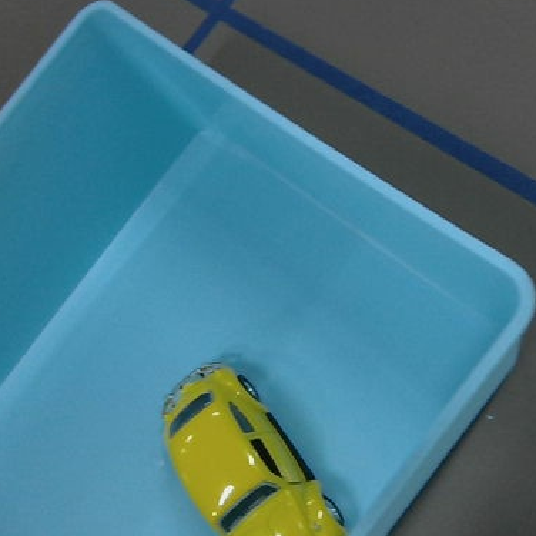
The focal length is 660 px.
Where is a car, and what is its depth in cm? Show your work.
Pixel: (247, 478)
Endpoints: (203, 514), (295, 450)
Span in the image = sqrt((295 - 203)^2 + (514 - 450)^2) = 112 px
Real span ≈ 4.5 cm
Distance = focal length * real span / span in the image = 660 * 4.5 / 112 = 26.5 cm
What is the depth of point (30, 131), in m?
0.30
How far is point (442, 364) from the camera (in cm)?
29.1
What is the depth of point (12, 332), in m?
0.35
